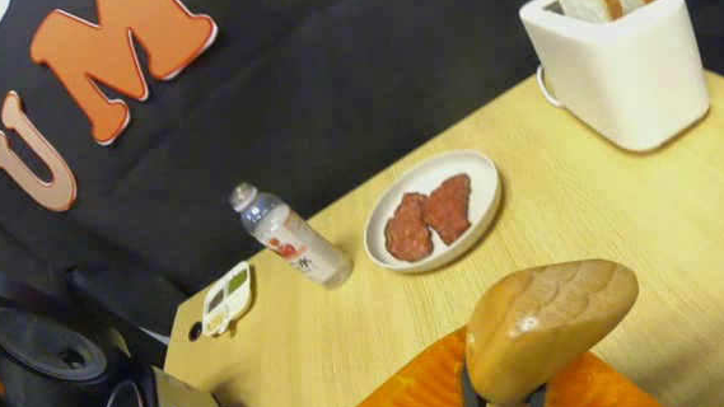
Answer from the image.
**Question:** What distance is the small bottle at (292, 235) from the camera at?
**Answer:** Depth: 0.497 meters.

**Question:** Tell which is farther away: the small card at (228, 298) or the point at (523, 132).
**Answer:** It's the small card at (228, 298).

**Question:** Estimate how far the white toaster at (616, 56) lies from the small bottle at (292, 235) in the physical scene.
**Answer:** It comes to 0.415 meters.

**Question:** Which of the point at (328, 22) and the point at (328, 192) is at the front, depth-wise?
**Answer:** The point at (328, 22) is in front.

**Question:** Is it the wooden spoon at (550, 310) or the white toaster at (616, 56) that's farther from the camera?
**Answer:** The white toaster.

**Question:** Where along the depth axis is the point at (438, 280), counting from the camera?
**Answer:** That's 0.429 meters.

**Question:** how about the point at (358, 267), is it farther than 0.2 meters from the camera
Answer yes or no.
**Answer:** Yes

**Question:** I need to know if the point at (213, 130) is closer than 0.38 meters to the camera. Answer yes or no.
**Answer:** No

